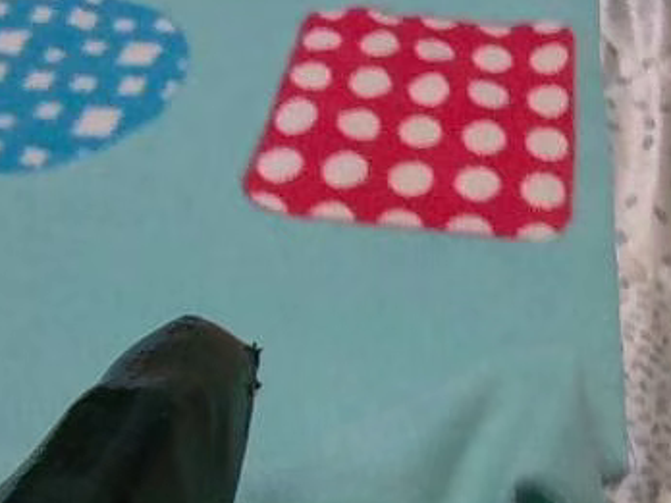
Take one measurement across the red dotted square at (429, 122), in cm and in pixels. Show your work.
Physical size ≈ 13.4 cm
Edge pixels: (272, 110), (574, 134)
Size in the image = √((574 - 272)² + (134 - 110)²) = 303 px
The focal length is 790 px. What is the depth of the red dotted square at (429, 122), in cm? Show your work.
Depth = focal length · physical size / size in the image = 790 · 13.4 / 303 = 34.9 cm
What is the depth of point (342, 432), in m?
0.231
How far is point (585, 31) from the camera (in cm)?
39.6
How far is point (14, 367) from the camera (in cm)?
26.3
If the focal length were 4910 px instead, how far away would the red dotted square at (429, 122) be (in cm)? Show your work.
Depth = focal length · physical size / size in the image = 4910 · 13.4 / 303 = 217.1 cm
